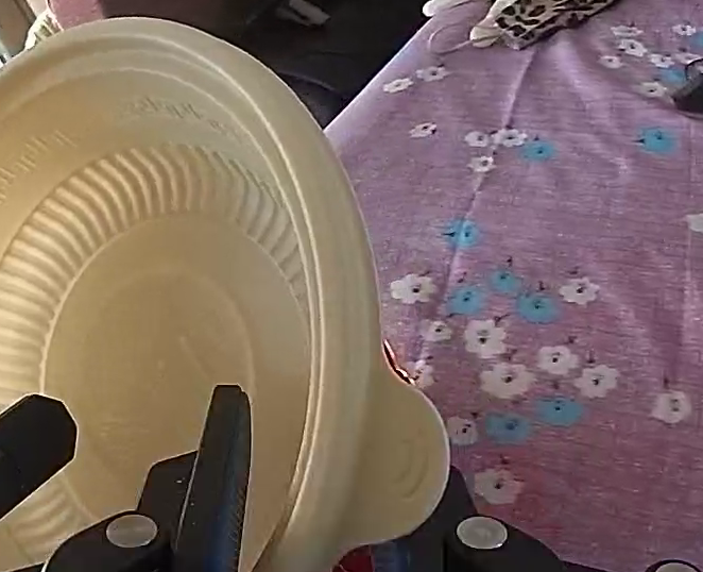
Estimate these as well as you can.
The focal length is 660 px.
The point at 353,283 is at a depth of 0.10 m.
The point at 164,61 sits 0.13 m from the camera.
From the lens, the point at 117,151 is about 0.15 m away.
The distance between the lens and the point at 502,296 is 0.35 m.
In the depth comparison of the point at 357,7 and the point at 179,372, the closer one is the point at 179,372.
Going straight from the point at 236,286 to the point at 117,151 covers 0.05 m.
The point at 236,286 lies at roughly 0.15 m from the camera.
